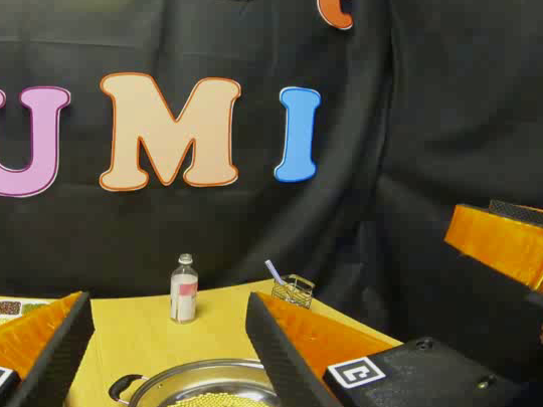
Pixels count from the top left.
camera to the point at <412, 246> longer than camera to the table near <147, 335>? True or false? true
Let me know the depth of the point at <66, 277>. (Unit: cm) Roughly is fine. The point at <66, 277> is at a depth of 66 centimeters.
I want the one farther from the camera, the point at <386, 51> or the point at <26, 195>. Of the point at <386, 51> and the point at <26, 195>, the one farther from the camera is the point at <386, 51>.
